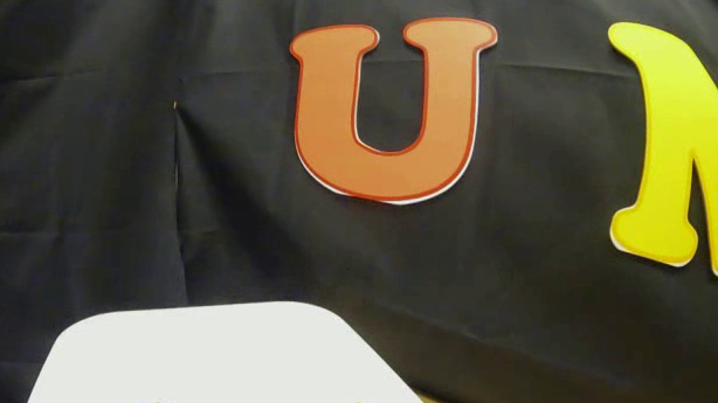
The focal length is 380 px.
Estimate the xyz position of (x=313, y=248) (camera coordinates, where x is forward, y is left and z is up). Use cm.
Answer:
(54.9, 6.7, -7.9)

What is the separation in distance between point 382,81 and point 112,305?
0.70 metres

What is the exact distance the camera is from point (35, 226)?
1.732 feet

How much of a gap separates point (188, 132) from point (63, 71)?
0.988ft

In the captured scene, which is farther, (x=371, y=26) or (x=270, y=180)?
(x=270, y=180)

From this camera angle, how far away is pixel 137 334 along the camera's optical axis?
0.19 m

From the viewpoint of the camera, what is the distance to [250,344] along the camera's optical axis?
20.3 cm

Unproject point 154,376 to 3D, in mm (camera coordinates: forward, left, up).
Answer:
(154, 105, -104)

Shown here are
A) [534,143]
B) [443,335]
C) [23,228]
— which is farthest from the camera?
[23,228]

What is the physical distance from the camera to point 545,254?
15.13 inches

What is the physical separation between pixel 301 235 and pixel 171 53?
49.0 centimetres

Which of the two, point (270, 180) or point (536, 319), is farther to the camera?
point (270, 180)

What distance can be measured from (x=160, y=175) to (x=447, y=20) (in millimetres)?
588

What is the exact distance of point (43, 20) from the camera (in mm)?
458

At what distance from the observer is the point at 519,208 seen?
0.40 m

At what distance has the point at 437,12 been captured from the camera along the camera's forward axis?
429 mm

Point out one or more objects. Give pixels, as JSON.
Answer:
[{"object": "bin lid", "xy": [223, 376]}]

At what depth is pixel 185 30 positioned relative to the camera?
0.63 metres
